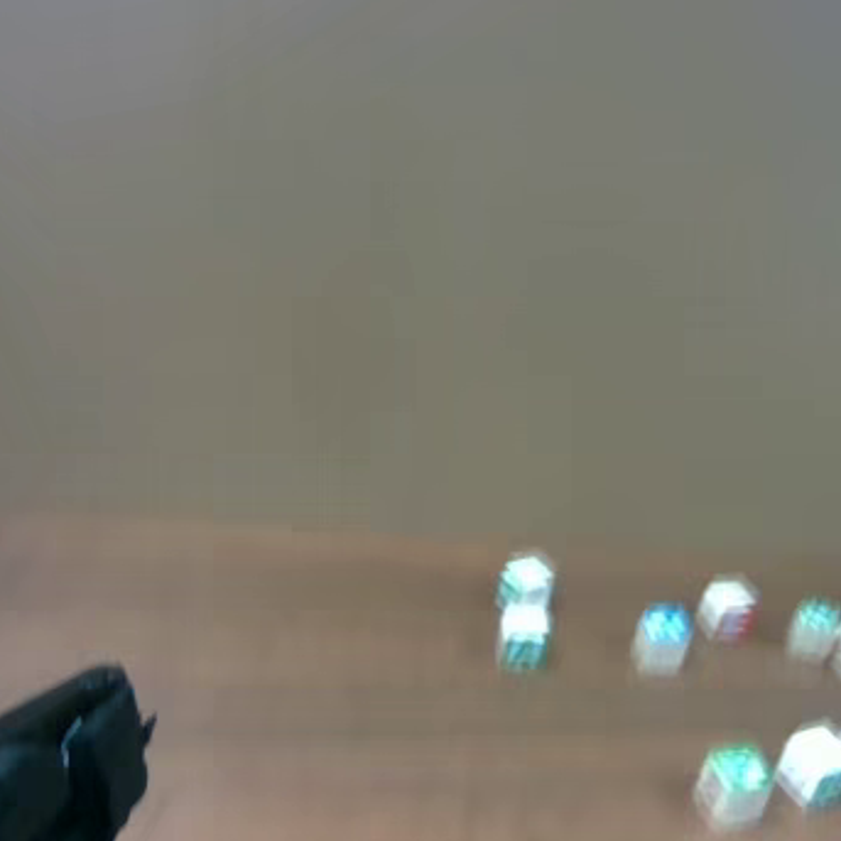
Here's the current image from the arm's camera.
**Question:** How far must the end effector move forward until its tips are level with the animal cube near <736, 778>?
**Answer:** around 25.2 centimeters

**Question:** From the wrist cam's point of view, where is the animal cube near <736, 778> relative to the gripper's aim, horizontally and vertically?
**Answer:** right 11.9 centimeters, then down 31.2 centimeters

